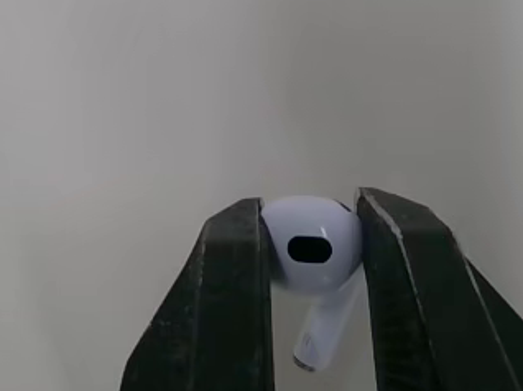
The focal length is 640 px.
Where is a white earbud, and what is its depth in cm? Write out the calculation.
Location: (314, 230)
Edge pixels: (306, 198), (338, 342)
Span in the image = √((338 - 306)² + (342 - 198)²) = 148 px
Physical span ≈ 2.4 cm
Depth = focal length · physical span / span in the image = 640 · 2.4 / 148 = 10.4 cm
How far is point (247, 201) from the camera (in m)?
0.10
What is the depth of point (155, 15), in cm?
11.6
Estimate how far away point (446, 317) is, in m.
0.07
